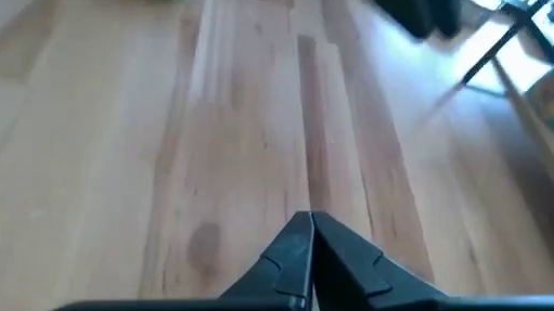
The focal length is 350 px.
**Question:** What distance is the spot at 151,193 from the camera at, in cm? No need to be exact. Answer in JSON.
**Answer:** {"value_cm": 20}

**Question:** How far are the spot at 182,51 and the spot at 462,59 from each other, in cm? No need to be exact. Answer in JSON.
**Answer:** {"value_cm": 34}

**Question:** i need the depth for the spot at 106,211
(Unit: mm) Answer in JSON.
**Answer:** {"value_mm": 184}

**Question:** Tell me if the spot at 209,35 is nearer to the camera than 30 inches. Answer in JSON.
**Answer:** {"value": true}

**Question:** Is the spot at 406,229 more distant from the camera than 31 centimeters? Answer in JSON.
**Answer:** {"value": false}

